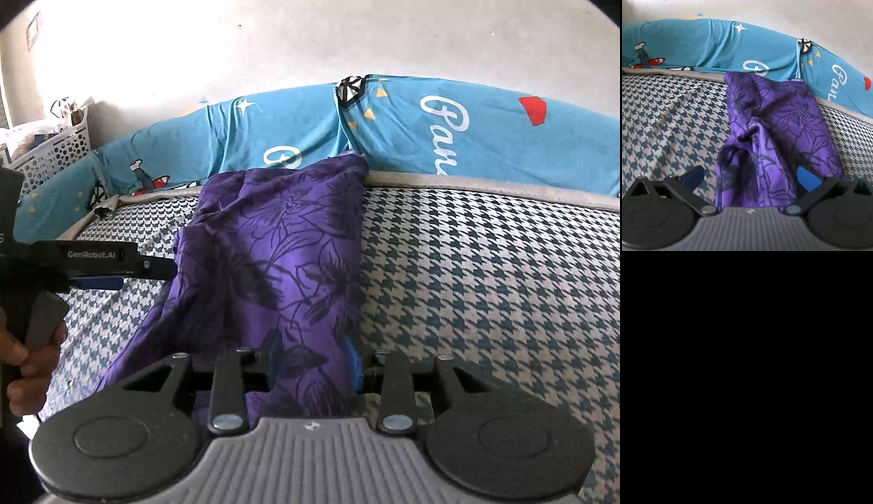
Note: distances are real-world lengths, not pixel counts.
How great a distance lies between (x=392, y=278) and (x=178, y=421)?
10.88 inches

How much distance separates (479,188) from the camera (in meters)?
0.41

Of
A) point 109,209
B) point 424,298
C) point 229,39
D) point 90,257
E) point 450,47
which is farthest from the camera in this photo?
point 109,209

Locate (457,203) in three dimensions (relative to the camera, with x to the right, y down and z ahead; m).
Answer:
(0.219, -0.099, 0.392)

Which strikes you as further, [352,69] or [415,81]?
[352,69]

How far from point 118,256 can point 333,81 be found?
0.53 m

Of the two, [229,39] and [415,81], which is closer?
[415,81]

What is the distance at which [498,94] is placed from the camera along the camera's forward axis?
1.199 feet

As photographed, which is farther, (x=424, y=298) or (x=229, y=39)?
(x=229, y=39)

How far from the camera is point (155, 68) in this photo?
1.742ft

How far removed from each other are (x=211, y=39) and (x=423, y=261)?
0.64 metres

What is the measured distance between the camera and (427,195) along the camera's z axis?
1.379 ft

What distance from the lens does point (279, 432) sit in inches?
2.11

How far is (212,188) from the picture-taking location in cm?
39.2

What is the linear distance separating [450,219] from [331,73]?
15.09 inches

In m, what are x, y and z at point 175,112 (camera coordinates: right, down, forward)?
(-0.353, -0.400, 0.607)

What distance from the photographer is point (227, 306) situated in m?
0.27

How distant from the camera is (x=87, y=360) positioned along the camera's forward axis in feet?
0.86

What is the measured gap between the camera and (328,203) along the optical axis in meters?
0.33

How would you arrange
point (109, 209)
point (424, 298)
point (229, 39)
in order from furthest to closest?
point (109, 209)
point (229, 39)
point (424, 298)

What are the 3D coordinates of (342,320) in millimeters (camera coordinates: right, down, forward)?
(24, 44, 240)

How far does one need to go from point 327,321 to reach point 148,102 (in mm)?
762

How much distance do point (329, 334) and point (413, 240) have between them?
0.590ft
